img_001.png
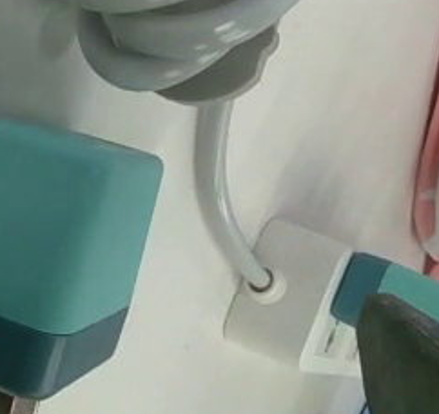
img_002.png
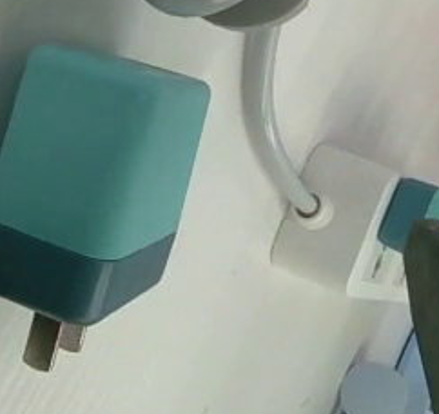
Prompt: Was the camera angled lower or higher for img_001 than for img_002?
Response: Higher

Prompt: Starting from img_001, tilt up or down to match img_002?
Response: Down

